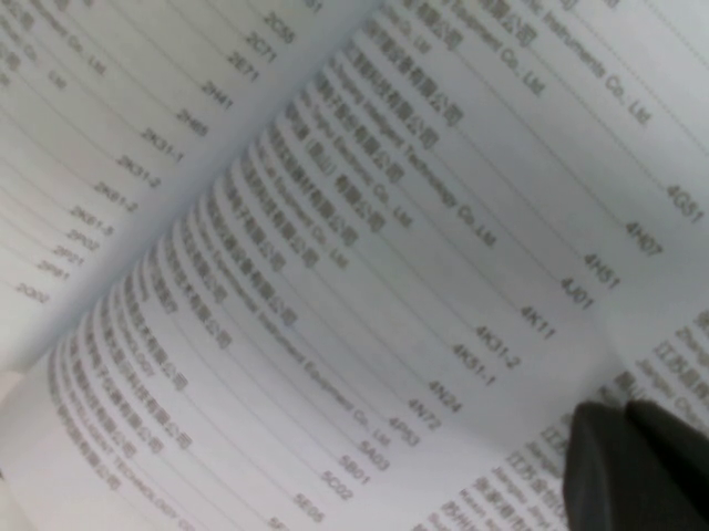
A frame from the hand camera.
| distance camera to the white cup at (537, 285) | no white cup visible |
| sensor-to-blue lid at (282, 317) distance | no blue lid in this image |
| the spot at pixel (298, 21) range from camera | 13.4cm |
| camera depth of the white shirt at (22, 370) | no white shirt visible |
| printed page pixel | (334, 254) |
